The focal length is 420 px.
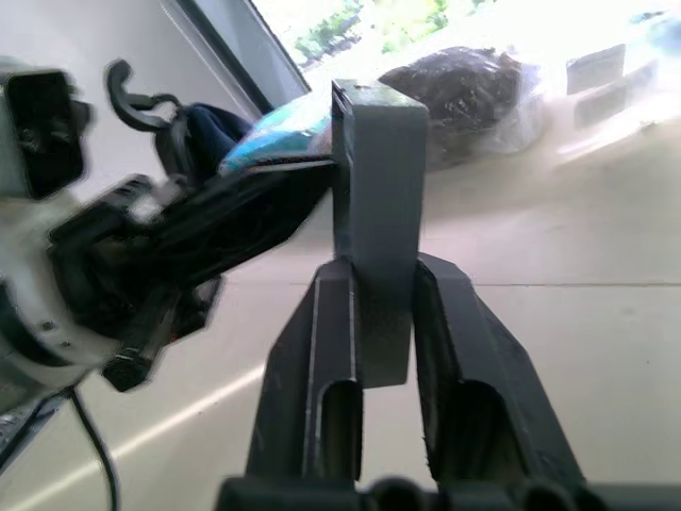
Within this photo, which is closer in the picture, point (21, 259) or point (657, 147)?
point (21, 259)

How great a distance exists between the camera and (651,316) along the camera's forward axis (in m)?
0.223

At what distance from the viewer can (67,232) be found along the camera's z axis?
0.148m

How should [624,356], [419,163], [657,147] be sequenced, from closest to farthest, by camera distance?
[419,163], [624,356], [657,147]

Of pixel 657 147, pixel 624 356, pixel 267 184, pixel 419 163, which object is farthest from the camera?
pixel 657 147

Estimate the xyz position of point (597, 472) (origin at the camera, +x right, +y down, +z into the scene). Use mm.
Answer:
(119, 101, 191)

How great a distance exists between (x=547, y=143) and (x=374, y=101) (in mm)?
349

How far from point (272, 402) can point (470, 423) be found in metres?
0.031

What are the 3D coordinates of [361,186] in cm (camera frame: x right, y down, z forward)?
(0.4, -1.4, 8.7)

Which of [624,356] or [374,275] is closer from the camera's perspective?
[374,275]

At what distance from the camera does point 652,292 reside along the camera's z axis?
0.760 ft

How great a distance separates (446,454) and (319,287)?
0.037 m

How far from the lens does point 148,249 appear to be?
15.1 cm

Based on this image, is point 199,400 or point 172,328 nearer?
point 172,328

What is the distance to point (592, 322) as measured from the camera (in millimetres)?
241

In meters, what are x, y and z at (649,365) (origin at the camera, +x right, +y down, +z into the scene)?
(0.155, 0.056, 0.207)

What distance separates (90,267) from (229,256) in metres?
0.050

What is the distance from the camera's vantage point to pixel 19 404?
0.167 metres

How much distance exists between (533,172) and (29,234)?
357 mm

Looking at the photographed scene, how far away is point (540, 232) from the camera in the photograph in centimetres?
31.0

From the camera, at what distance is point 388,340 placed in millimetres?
98

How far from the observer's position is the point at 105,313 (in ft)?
0.504
